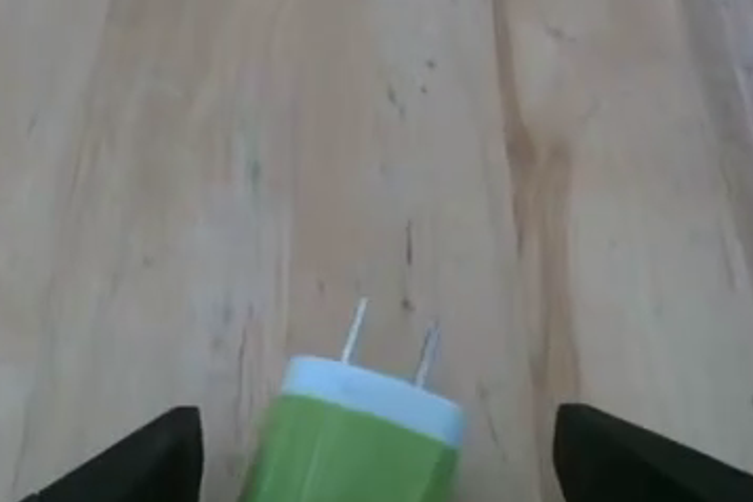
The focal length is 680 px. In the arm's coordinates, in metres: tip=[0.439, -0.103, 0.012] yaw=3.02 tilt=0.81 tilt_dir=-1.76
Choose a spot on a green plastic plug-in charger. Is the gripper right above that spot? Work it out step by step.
Green plastic plug-in charger: at (339, 496)
Going straight down, the gripper lands at: (375, 428)
Gap right in the picture: about -0.007 m
Gap up in the picture: about -0.013 m
Picture right, in the arm's axes = (cos(yaw), sin(yaw)) = (cos(3.02), sin(3.02)) = (-0.993, 0.121)
Picture up, in the arm's axes = (-sin(yaw), cos(yaw)) = (-0.121, -0.993)
Move = gap right * picture right + gap up * picture up = -0.007 * (-0.993, 0.121) + (-0.013) * (-0.121, -0.993) = (0.009, 0.012) m
Target = tip + move = (0.439, -0.103) + (0.009, 0.012) = (0.448, -0.091) m
Distance to move = sqrt(0.009^2 + 0.012^2) = 0.015 m
Lined up (within 0.02 m)? 0.015 < 0.02, so yes
